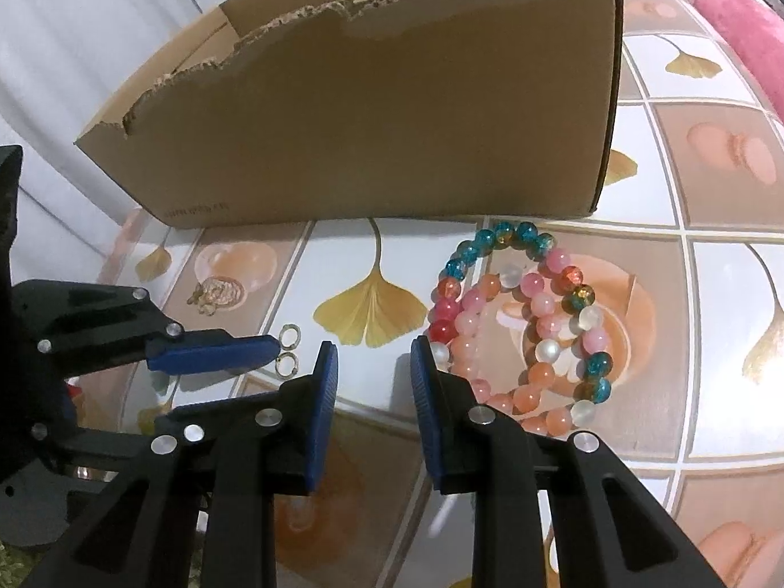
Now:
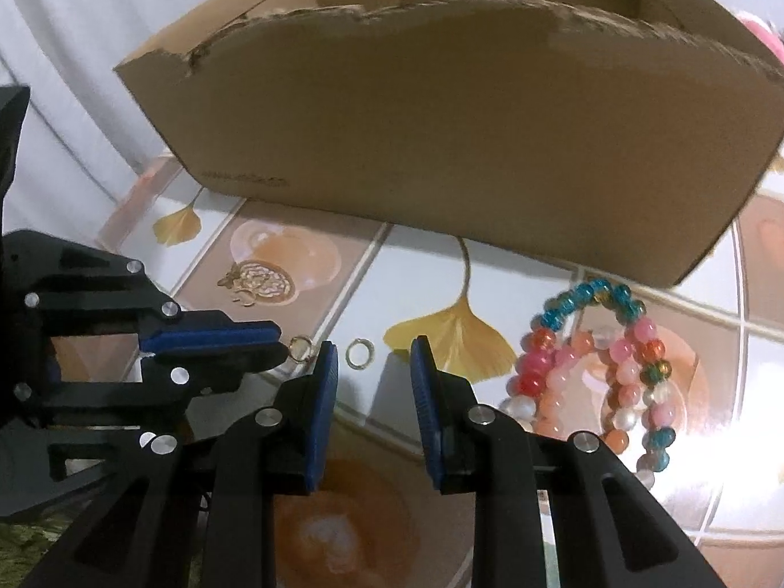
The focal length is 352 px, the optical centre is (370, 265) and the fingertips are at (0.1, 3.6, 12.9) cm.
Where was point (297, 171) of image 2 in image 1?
[234, 195]
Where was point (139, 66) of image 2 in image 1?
[91, 137]
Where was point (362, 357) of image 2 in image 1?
[292, 339]
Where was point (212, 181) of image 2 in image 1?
[173, 219]
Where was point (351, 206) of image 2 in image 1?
[282, 214]
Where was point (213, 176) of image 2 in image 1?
[173, 215]
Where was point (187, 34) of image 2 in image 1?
[121, 105]
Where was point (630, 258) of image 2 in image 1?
[532, 197]
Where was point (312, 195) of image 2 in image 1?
[247, 212]
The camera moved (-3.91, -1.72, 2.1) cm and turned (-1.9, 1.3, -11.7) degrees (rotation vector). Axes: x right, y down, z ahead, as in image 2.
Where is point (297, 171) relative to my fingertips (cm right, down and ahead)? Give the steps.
Match in image 1: (234, 195)
Lens distortion: too large to triangulate
Depth by eye ~ 16.0 cm
Right of the camera ~ -3.4 cm
Down from the camera ~ -4.4 cm
Offset = (right, down, depth) - fingertips = (-3.4, -4.4, 16.0) - (0.1, 3.6, 12.9) = (-3.5, -8.0, 3.1) cm
If I closed now, would that point be between the fingertips? no
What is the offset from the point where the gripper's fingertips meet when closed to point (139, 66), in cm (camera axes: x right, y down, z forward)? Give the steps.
Match in image 1: (91, 137)
Lens distortion: too large to triangulate
Depth by eye ~ 12.4 cm
Right of the camera ~ -11.3 cm
Down from the camera ~ -9.8 cm
Offset = (right, down, depth) - fingertips = (-11.3, -9.8, 12.4) - (0.1, 3.6, 12.9) = (-11.4, -13.4, -0.5) cm
If I closed now, would that point be between the fingertips? no
